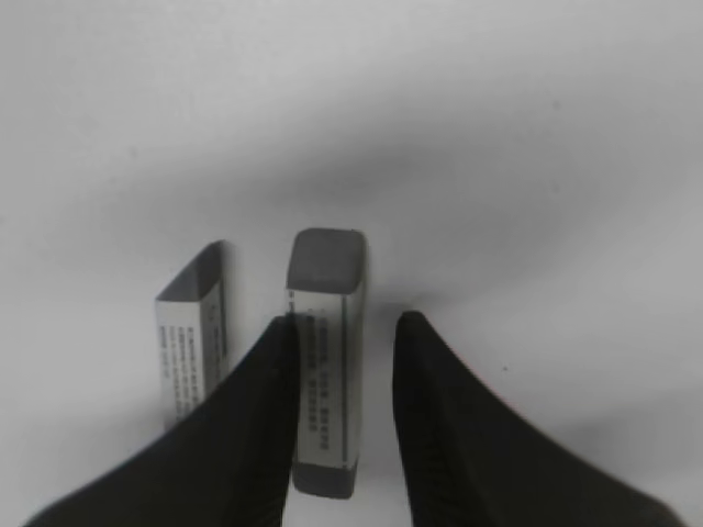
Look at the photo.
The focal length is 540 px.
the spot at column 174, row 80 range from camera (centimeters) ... 11
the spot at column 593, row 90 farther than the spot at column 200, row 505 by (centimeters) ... 5
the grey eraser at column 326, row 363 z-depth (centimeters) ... 12
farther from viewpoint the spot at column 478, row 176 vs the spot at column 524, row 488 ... spot at column 478, row 176
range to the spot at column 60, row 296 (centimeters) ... 13
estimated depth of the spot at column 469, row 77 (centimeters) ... 11
